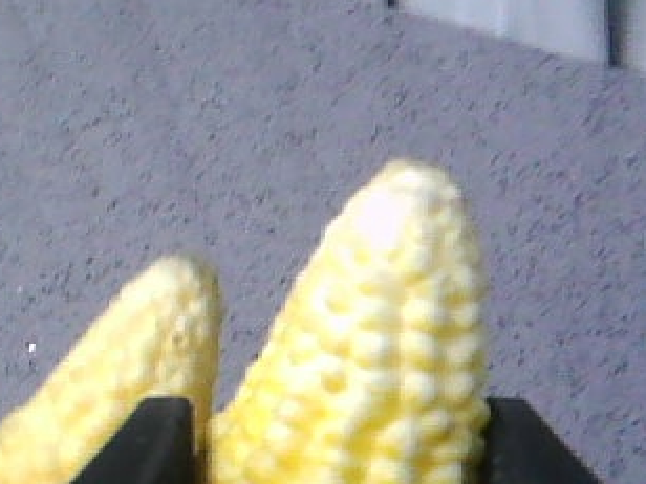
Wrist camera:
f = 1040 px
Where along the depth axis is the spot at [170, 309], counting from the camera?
Roughly 0.146 metres from the viewpoint.
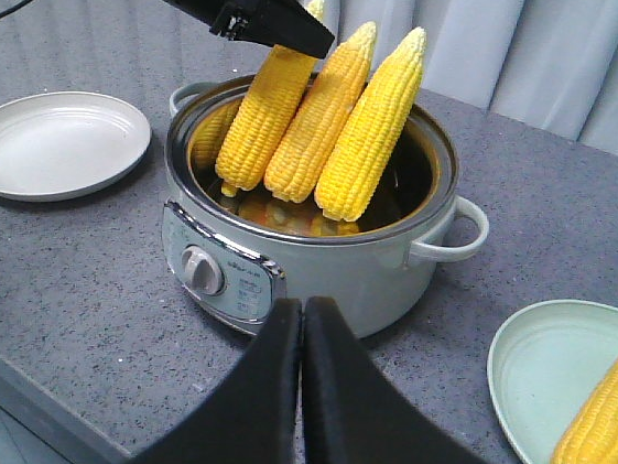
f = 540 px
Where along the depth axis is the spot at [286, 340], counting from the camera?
Roughly 0.095 metres from the viewpoint.
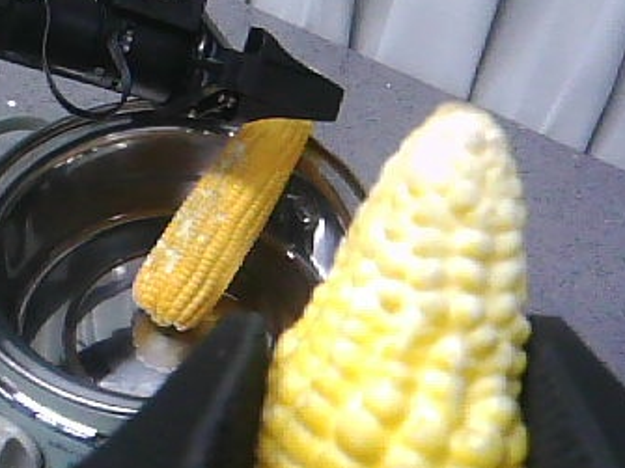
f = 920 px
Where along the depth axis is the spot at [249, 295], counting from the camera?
Roughly 0.628 metres from the viewpoint.
